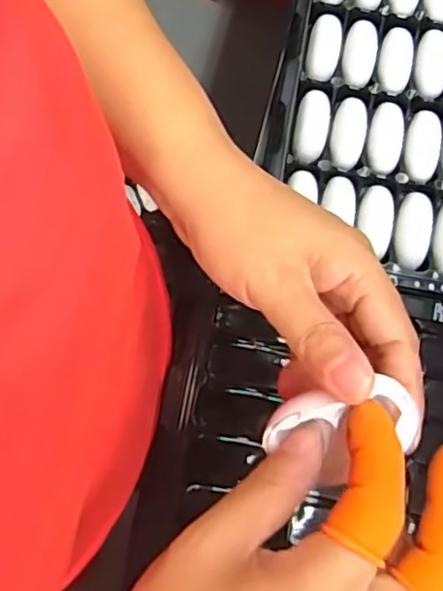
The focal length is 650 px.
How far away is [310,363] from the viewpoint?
0.861ft

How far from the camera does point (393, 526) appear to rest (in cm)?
23.3

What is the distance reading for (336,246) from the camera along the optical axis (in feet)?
0.896

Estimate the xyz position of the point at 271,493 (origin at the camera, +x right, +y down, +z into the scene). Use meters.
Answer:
(0.019, 0.070, 0.259)

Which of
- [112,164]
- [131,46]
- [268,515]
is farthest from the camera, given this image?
[131,46]

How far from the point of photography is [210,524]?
0.253 m

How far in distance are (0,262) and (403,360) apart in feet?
0.550

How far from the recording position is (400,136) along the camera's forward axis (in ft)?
1.695

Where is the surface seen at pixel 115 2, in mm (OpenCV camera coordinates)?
(-51, -140, 292)

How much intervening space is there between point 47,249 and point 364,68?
0.409m

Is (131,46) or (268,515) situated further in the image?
(131,46)

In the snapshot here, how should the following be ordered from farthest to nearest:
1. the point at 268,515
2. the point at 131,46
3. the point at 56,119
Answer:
the point at 131,46 > the point at 268,515 > the point at 56,119

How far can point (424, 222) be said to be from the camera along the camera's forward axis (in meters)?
0.513

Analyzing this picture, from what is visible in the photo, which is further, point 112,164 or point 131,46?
point 131,46

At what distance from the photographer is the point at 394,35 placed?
519 millimetres

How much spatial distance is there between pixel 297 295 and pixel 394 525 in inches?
3.43

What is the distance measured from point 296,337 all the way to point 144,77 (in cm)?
13.1

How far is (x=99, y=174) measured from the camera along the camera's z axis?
21.0 cm

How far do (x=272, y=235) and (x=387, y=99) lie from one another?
301 mm

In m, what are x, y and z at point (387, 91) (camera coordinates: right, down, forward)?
(0.138, -0.169, 0.512)

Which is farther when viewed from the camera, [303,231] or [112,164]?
[303,231]

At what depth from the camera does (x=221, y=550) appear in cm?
24.5

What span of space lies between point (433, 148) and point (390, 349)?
297mm
